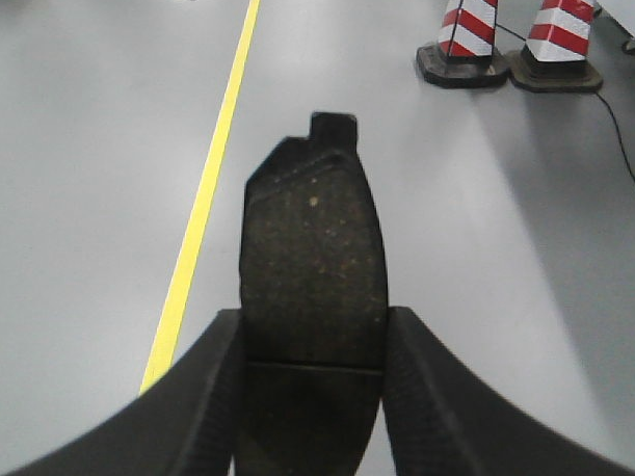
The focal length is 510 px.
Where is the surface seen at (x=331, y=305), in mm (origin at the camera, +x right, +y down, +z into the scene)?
(3, 16, 125)

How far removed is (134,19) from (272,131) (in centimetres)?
139.7

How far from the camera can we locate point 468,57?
222.8 centimetres

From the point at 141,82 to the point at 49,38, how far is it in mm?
751

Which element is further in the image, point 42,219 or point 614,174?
point 614,174

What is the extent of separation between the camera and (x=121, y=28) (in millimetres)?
2697

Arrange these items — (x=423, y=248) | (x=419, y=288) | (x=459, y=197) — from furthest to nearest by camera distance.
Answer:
(x=459, y=197)
(x=423, y=248)
(x=419, y=288)

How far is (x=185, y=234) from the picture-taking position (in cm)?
156.6

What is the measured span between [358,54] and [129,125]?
1142mm

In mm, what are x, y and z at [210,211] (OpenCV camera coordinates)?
(-343, -85, 1644)

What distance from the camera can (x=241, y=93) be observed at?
2202 mm

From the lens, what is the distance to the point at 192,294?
4.596 feet

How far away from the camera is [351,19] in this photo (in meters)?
2.790

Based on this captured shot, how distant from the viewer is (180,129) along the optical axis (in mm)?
1989

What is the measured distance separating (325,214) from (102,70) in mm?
2559

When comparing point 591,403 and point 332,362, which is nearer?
point 332,362

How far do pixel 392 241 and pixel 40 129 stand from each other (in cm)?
144.3

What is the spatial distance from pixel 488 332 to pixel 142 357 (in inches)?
33.81

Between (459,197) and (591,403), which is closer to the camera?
(591,403)

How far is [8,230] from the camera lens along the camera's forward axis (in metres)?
1.580

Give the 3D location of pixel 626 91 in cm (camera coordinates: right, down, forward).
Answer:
(132.1, -62.7, 220.2)

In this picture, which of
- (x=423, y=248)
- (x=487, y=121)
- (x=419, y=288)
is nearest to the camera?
(x=419, y=288)

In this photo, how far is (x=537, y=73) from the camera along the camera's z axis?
7.323 feet
